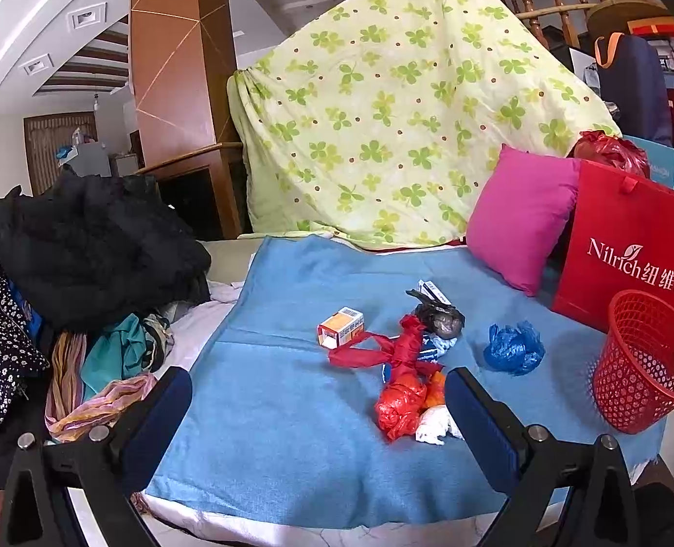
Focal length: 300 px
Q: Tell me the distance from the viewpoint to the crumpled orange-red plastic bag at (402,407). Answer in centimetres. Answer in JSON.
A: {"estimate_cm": 33.7}
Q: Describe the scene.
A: Several crumpled plastic bags and a small orange and white box lie on a blue cloth, with two dark gripper jaws in the foreground. A pink pillow, a red shopping bag and a red mesh basket are on the right, and a pile of clothes is on the left. Behind them hangs a pale yellow-green fabric with a leafy pattern.
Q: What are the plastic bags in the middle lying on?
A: A blue cloth
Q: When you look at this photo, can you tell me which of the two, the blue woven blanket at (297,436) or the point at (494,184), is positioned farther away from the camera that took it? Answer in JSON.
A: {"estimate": "point at (494,184)"}
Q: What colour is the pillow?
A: Bright pink
